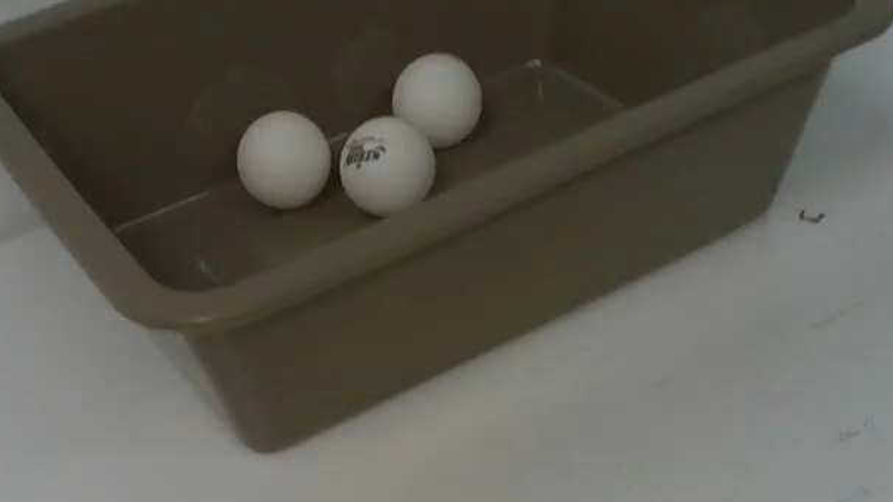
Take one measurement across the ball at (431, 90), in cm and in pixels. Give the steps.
True size ≈ 4.0 cm
Endpoints: (404, 68), (475, 125)
Size in pixels = √((475 − 404)² + (125 − 68)²) = 91 px
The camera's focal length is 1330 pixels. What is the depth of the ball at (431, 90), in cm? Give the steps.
Depth = focal length × true size ÷ size in pixels = 1330 × 4.0 ÷ 91 = 58.5 cm
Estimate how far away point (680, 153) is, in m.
0.46
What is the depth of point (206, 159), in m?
0.59
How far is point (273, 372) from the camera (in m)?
0.43
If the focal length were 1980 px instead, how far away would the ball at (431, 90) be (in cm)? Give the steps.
Depth = focal length × true size ÷ size in pixels = 1980 × 4.0 ÷ 91 = 87.0 cm
